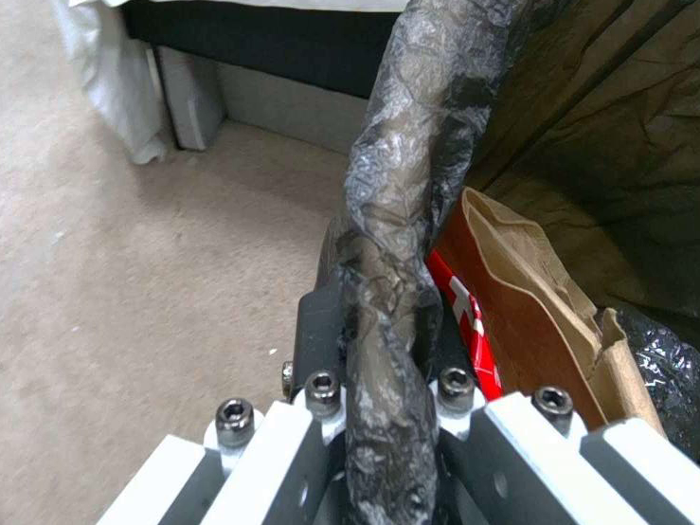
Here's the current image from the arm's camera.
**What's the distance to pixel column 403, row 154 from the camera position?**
The depth is 11.8 cm.

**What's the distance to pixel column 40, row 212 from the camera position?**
The depth is 80.8 cm.

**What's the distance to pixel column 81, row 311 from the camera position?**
The depth is 69.6 cm.

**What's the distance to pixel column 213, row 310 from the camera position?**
The depth is 69.9 cm.

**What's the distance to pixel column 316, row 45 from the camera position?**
The depth is 62.2 cm.

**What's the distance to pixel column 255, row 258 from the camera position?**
The depth is 75.6 cm.

